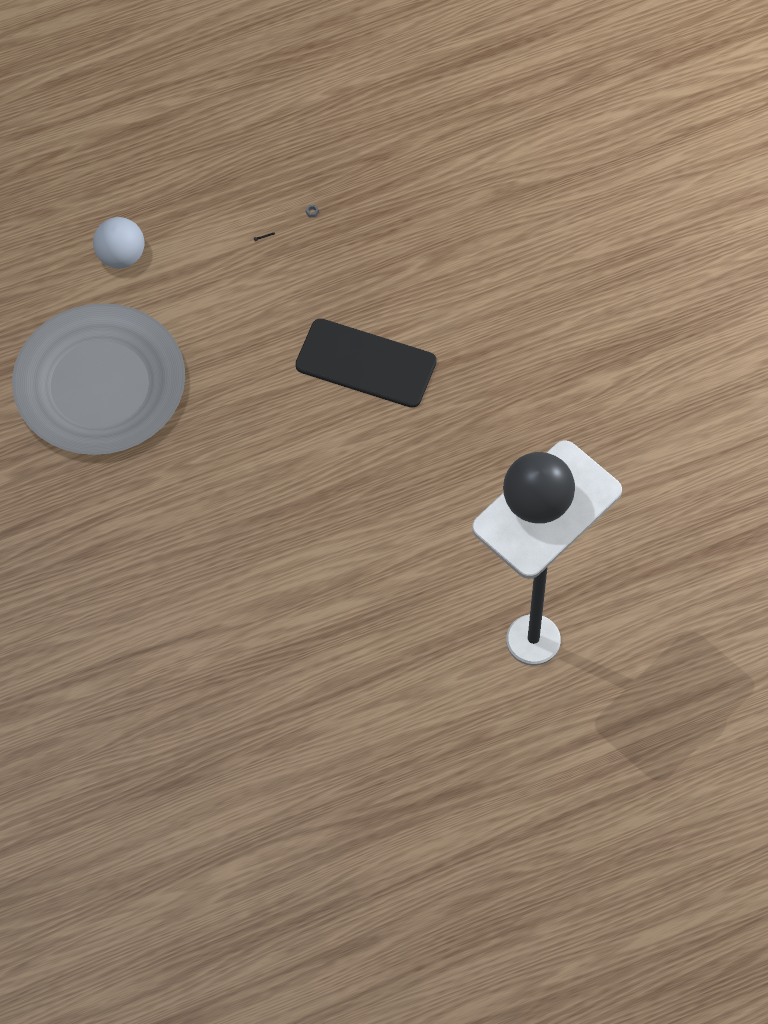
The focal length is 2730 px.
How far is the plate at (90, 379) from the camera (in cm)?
296.8
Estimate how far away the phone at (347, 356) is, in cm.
302.2
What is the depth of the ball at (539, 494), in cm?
249.9
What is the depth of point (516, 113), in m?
3.138
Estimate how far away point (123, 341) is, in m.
3.000
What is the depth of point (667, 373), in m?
2.984
